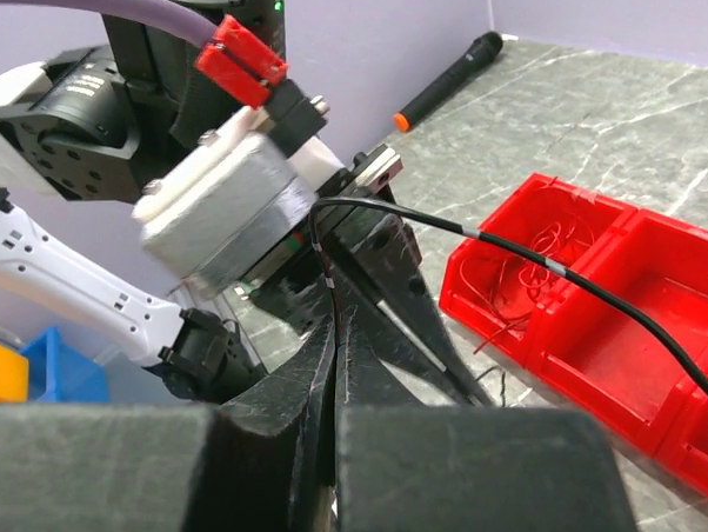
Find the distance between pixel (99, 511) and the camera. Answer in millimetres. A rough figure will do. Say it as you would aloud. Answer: twenty-nine millimetres
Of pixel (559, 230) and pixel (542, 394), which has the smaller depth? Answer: pixel (542, 394)
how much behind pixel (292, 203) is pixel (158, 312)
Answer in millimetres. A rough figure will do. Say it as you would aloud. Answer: three hundred sixty millimetres
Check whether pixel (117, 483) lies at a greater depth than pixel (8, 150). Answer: no
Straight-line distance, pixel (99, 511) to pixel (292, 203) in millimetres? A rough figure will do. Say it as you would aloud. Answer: one hundred millimetres
